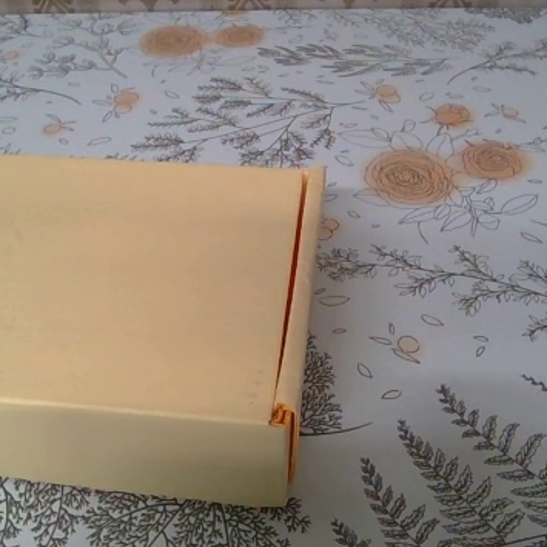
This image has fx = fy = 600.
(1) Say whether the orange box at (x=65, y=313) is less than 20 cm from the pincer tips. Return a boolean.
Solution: True
